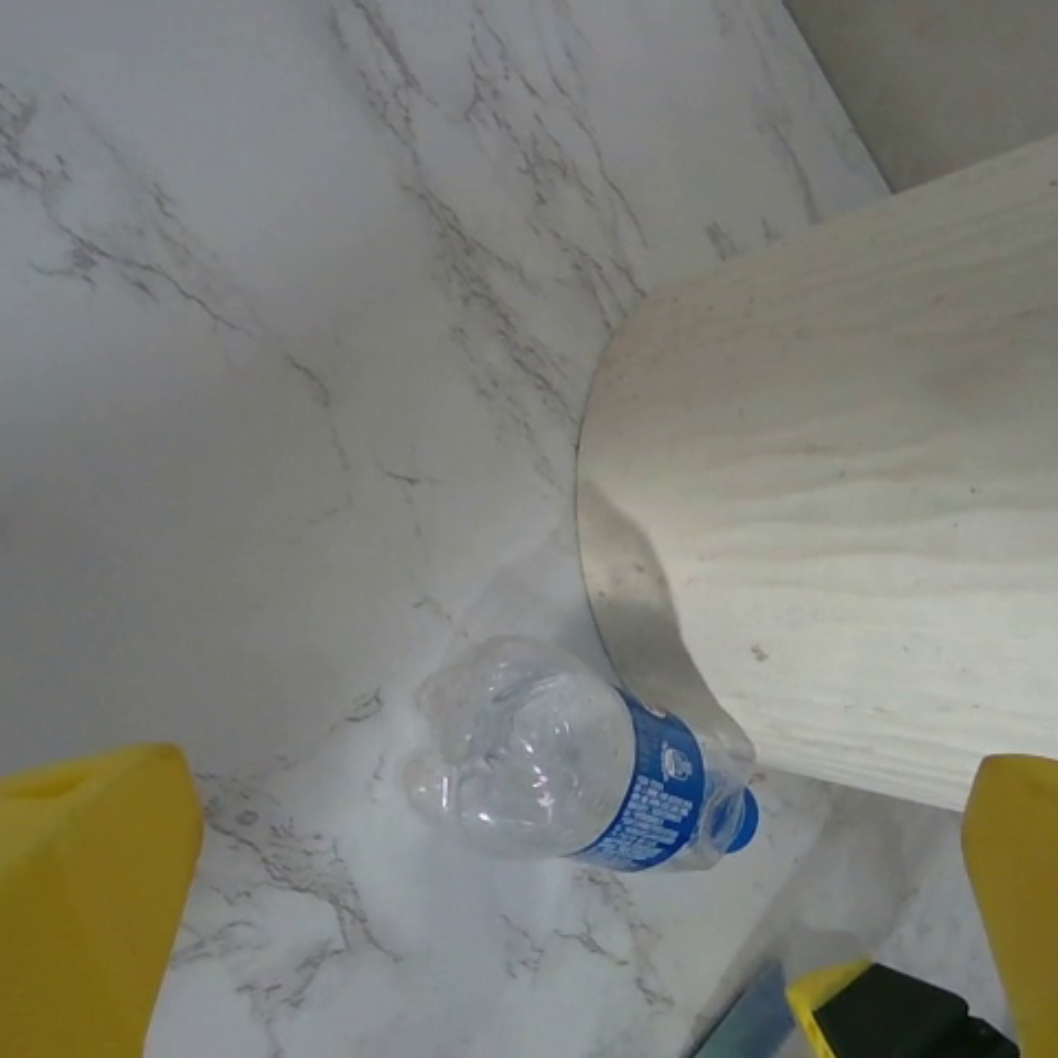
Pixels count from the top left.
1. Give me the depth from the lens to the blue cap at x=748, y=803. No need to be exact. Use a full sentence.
In this image, the depth of the blue cap at x=748, y=803 is roughly 33 cm.
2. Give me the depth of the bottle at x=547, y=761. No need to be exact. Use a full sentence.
In this image, the depth of the bottle at x=547, y=761 is roughly 23 cm.
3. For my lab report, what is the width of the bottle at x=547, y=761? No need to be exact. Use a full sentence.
The true width of the bottle at x=547, y=761 is 5 cm.
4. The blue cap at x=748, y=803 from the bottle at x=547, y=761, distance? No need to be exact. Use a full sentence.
The blue cap at x=748, y=803 and the bottle at x=547, y=761 sit about 13 cm from each other.
